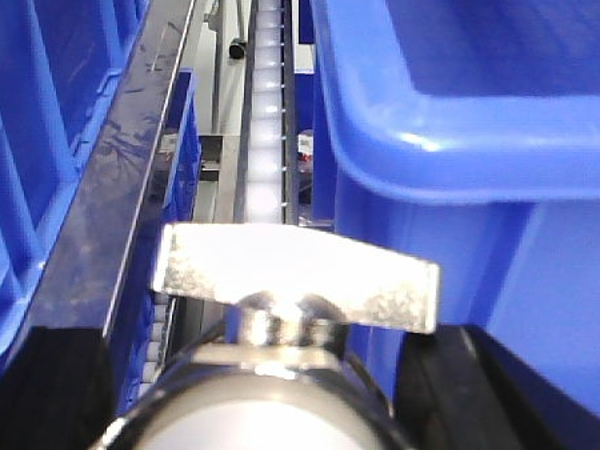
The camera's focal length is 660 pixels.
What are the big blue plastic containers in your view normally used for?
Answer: They are normally used for storing and carrying items.
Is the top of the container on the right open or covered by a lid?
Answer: Its top is open, with no lid on it.
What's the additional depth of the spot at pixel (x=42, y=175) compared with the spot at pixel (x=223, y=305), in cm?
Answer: 24.4
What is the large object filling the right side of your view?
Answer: It is a blue plastic bin with a thick rounded rim.
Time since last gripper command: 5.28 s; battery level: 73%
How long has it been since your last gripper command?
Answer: 5.28 s
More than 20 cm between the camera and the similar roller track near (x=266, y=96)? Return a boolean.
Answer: True
